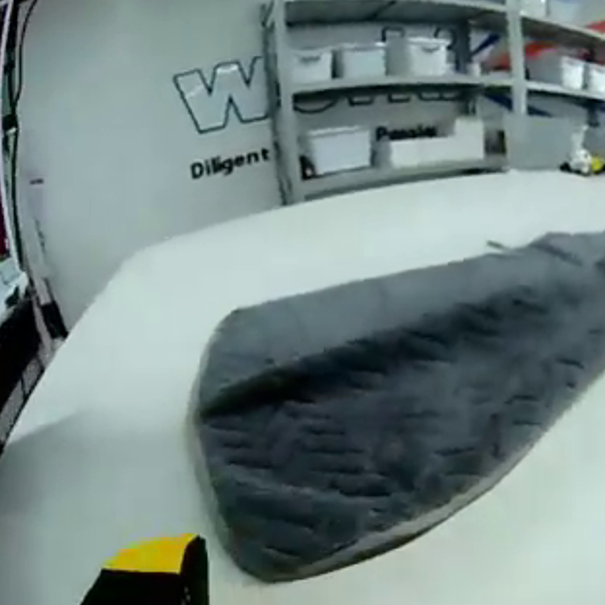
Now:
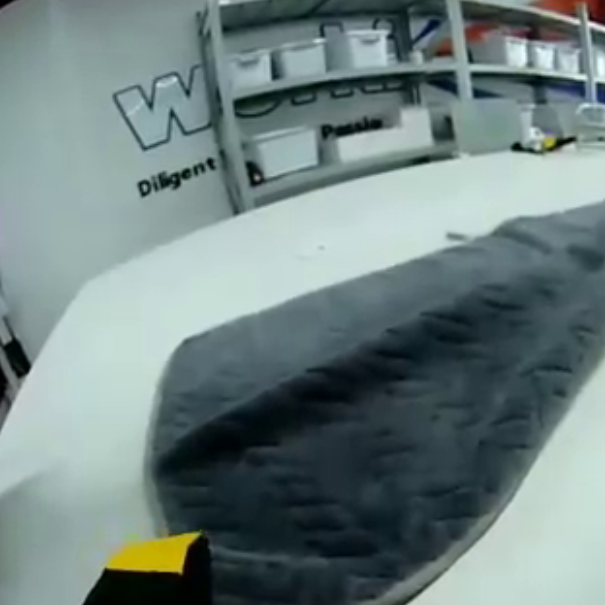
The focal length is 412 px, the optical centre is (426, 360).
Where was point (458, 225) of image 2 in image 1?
[498, 235]
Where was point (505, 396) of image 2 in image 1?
[520, 380]
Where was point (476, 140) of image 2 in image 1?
[526, 157]
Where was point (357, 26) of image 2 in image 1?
[418, 33]
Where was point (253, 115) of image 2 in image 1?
[310, 111]
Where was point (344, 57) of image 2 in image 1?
[403, 62]
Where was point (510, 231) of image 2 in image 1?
[546, 244]
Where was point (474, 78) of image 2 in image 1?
[529, 95]
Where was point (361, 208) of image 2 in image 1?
[409, 211]
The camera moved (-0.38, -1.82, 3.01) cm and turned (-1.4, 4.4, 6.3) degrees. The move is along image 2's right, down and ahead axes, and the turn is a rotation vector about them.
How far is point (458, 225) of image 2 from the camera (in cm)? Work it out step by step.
Match in image 1: (498, 235)
Lens distortion: small
Without the rotation = (498, 235) rotated by (1.4, -4.4, -6.3) degrees = (452, 220)
Parallax in x = 452 - 458 = -6 px, too small to triangulate
Estimated depth ~ 53.9 cm
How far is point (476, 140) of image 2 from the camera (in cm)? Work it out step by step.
Match in image 1: (526, 157)
Lens distortion: too large to triangulate
Estimated depth ~ 221.0 cm
